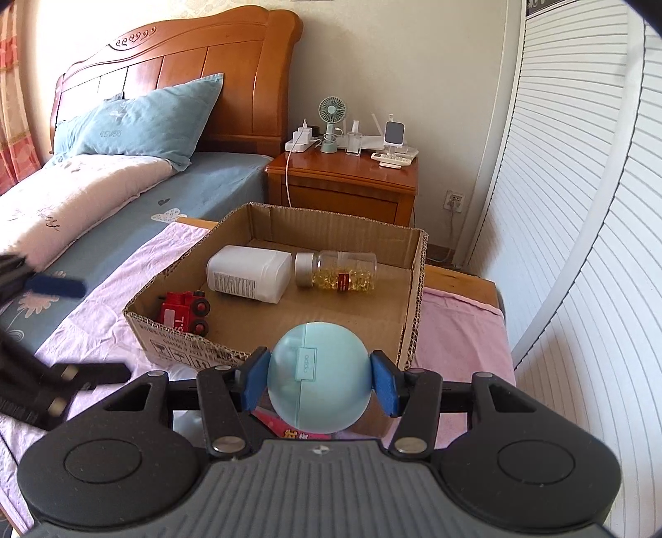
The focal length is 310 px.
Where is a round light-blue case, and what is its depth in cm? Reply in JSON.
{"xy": [318, 376], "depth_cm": 11.7}
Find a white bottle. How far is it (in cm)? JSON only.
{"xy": [248, 274], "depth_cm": 32.2}
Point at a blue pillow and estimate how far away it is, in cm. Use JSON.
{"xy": [140, 120], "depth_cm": 88.4}
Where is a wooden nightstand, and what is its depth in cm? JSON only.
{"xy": [343, 182], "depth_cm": 89.3}
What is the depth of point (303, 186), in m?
0.938
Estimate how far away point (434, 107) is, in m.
1.006
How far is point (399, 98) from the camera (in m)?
1.021
